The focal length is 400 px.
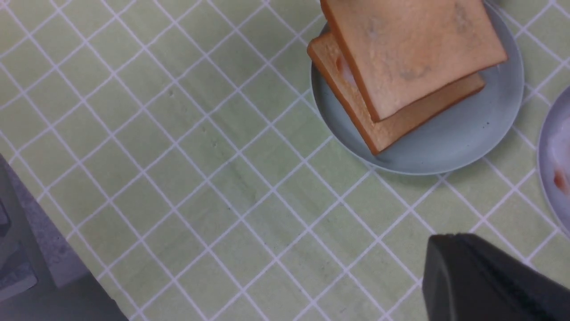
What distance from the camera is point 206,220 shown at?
36.8 centimetres

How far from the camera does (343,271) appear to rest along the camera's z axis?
352 millimetres

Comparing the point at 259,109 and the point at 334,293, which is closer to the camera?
the point at 334,293

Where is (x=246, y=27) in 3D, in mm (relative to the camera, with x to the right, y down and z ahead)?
(-47, -140, 403)

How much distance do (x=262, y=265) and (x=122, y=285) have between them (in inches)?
4.99

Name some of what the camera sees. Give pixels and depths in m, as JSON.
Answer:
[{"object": "plate", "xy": [445, 154], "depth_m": 0.363}]

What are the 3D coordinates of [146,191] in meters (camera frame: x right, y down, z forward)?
(-0.137, 0.022, 0.376)

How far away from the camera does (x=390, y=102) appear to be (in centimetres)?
32.7

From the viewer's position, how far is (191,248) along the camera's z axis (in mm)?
363

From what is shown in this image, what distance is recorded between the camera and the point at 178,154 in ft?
1.252

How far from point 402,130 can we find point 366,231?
0.093m

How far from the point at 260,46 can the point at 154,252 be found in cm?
21.9

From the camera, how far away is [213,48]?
1.314 feet

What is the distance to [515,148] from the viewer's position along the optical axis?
0.364m

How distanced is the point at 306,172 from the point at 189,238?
122mm

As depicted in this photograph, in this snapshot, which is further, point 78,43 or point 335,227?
point 78,43

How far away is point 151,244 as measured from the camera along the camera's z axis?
0.366 m
